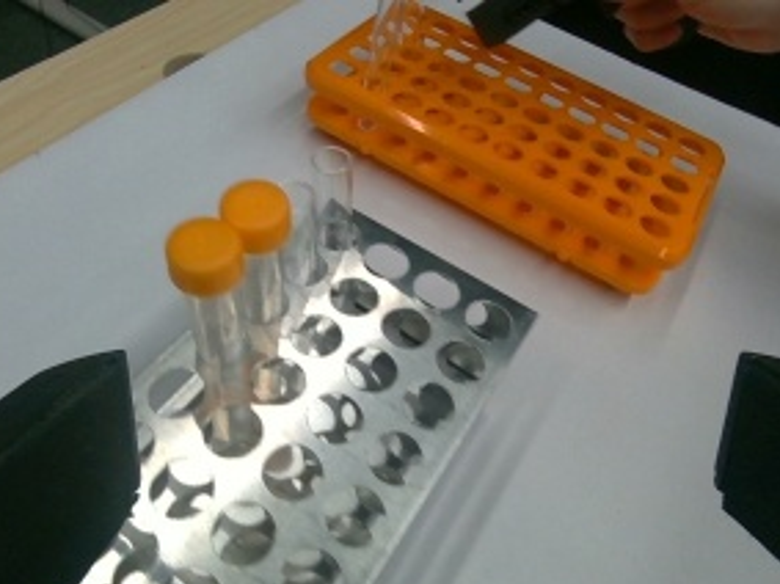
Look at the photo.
Q: Along the viewing direction, how far away is the orange rack?
1) 46.3 inches 2) 13.8 inches 3) 25.2 inches
A: 2)
Q: What's your best estimate of how long the orange rack is?
1) 9.5 inches 2) 20.4 inches
A: 1)
